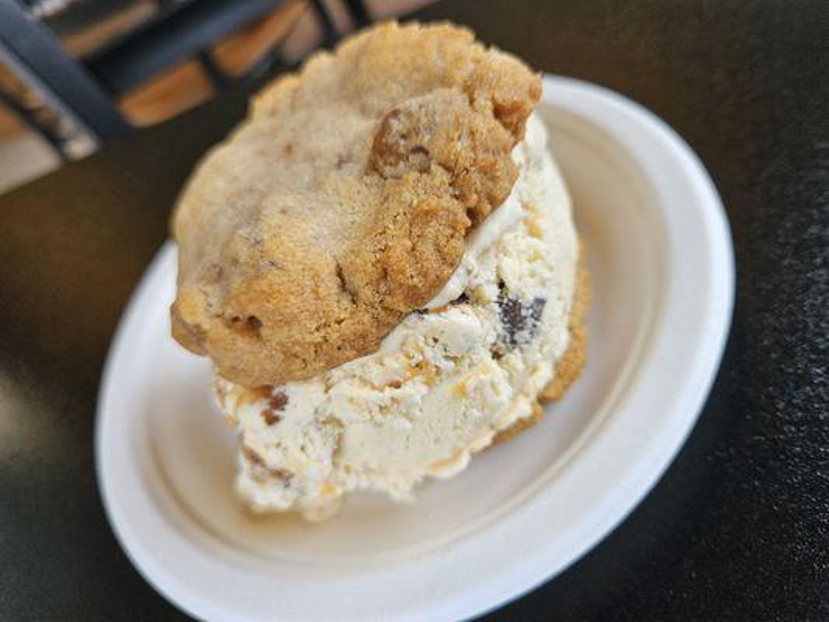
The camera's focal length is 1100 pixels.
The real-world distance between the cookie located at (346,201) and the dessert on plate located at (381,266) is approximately 1.7 centimetres.
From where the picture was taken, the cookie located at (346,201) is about 20.8 centimetres away.
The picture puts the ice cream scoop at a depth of 21.2 centimetres.
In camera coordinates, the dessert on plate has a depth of 20.0 centimetres.
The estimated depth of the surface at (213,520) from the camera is 24.5 centimetres.
